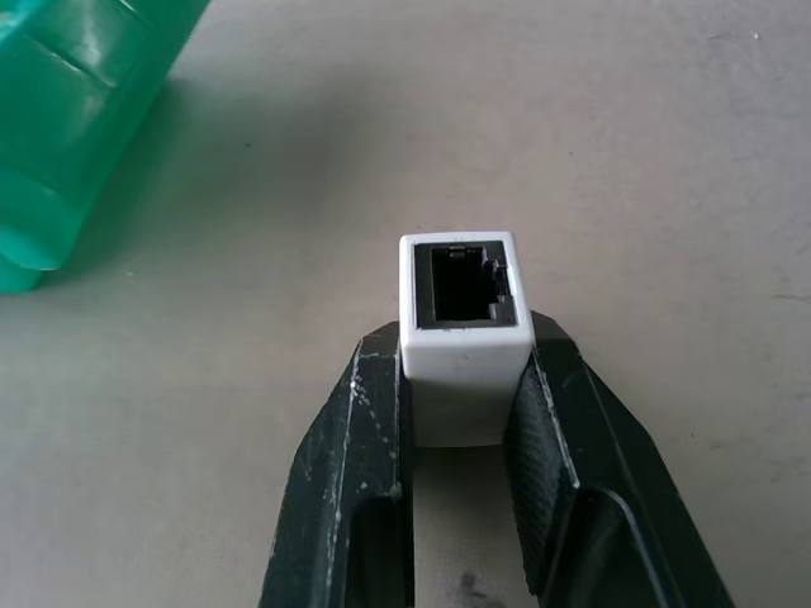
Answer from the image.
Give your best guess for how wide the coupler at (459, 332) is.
19 millimetres.

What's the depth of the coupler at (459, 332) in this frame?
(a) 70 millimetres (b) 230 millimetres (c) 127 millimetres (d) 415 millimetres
(a)

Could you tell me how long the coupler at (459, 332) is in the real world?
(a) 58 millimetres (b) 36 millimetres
(b)

